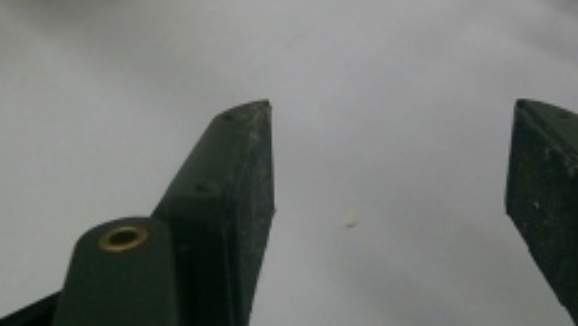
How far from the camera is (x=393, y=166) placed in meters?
0.182

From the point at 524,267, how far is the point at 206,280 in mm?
115

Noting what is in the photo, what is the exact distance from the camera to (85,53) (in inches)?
9.54

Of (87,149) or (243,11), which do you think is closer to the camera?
(87,149)

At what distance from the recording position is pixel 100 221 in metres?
0.196

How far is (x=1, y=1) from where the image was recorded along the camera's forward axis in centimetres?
27.4

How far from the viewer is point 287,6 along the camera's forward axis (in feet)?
0.763

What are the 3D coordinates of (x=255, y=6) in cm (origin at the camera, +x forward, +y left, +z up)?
(23.7, 1.4, 7.0)

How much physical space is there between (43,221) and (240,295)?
5.82 inches

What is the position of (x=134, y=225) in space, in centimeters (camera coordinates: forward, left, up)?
(7.2, 1.9, -0.8)

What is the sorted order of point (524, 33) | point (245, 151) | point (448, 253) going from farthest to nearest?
point (524, 33) > point (448, 253) > point (245, 151)

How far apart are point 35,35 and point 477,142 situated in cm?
20.2

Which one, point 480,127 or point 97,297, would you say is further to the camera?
point 480,127

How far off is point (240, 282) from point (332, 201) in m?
0.107

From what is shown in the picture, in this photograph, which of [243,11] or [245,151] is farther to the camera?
[243,11]

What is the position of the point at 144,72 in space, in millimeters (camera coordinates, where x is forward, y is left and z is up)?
(229, 59, 38)

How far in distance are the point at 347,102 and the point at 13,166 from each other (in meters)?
0.129

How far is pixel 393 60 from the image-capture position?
0.673 feet

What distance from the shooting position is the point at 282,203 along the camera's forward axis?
0.603ft

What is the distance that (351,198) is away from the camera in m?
0.179

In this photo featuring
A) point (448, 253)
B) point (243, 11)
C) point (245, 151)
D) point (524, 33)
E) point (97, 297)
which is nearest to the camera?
point (97, 297)

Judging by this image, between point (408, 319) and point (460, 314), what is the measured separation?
0.049 feet

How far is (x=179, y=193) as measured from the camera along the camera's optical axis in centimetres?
7.3
